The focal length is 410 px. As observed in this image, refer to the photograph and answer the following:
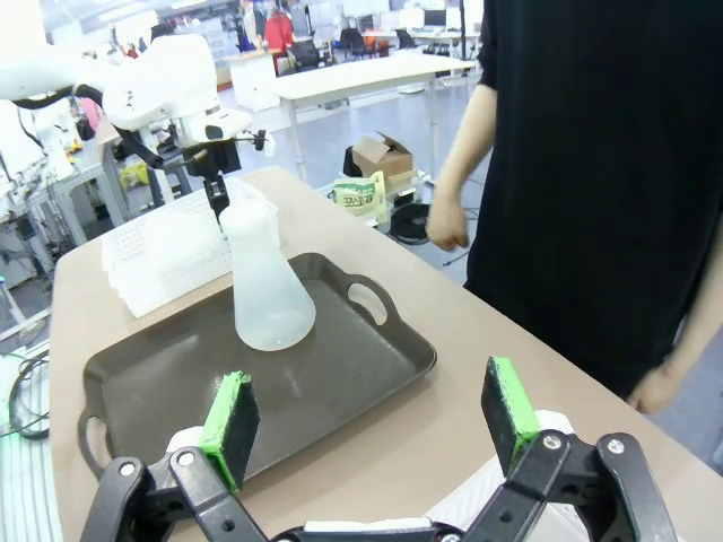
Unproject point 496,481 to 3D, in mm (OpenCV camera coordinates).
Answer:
(106, 158, 286)

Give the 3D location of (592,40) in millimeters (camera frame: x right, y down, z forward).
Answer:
(233, -245, 317)

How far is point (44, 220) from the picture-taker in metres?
1.948

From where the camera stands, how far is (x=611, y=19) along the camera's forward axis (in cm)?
29.0

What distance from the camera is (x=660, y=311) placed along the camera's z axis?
401mm

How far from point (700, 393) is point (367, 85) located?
6.584 feet

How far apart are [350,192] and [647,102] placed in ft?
5.935

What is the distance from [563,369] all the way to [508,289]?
7.31 inches

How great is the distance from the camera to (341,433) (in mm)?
395

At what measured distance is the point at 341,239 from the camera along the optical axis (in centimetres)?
68.4

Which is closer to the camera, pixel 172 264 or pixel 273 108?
pixel 172 264

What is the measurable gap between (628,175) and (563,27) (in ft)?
0.564

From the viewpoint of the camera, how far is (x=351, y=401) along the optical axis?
421mm

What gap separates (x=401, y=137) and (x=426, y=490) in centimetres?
365.5

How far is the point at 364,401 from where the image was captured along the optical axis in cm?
42.0

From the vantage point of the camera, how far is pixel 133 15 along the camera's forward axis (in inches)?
183.58

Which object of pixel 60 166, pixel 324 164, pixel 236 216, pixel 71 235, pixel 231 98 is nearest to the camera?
pixel 236 216

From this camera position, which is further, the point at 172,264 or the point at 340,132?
the point at 340,132

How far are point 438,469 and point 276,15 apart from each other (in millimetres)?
6565

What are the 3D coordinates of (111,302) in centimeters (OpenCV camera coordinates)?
(-43.2, 3.5, 61.1)

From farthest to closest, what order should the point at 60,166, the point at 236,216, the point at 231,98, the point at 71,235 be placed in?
1. the point at 231,98
2. the point at 71,235
3. the point at 60,166
4. the point at 236,216

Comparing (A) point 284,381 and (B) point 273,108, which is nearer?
(A) point 284,381

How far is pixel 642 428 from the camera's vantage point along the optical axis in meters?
0.338
